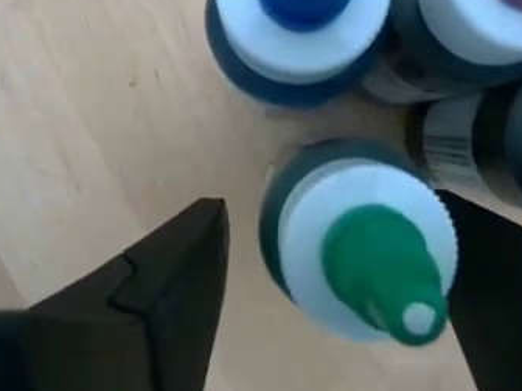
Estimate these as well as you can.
Prompt: Is 30 millimeters more than the distance from the fingertips to the green-tipped bottle at x=364, y=249?
Response: no

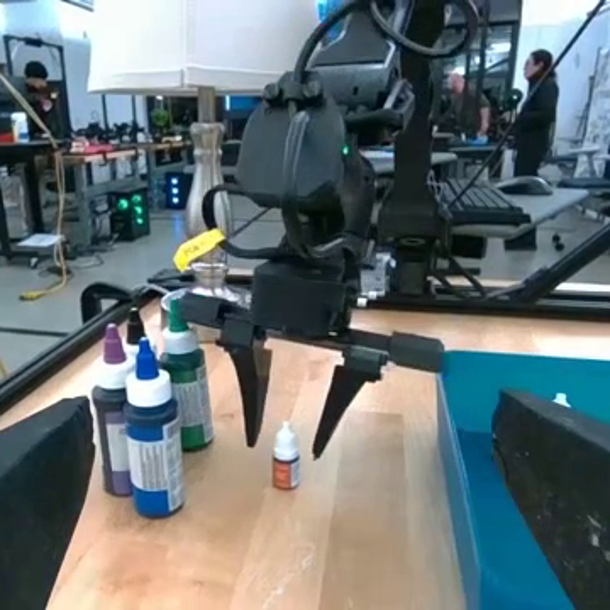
Prompt: Is 620 millimeters more than the distance from the fingertips to the tiny food coloring bottle at x=283, y=458?
Response: yes

